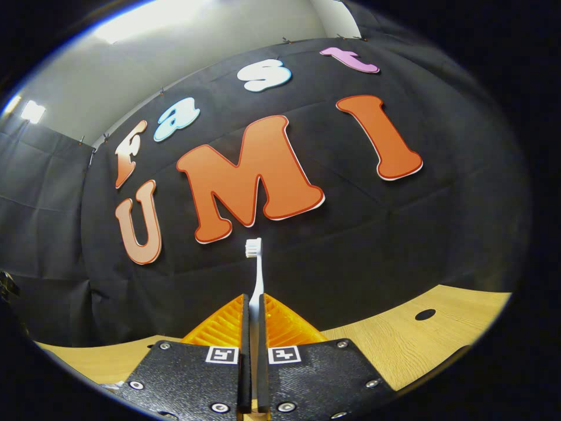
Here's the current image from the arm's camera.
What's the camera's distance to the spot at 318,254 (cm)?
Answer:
44.1 cm.
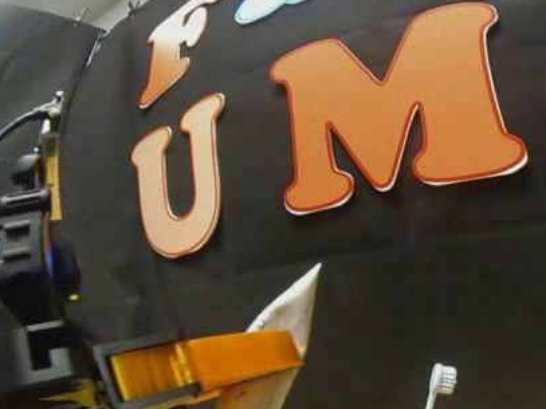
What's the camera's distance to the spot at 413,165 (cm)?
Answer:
56.0 cm.
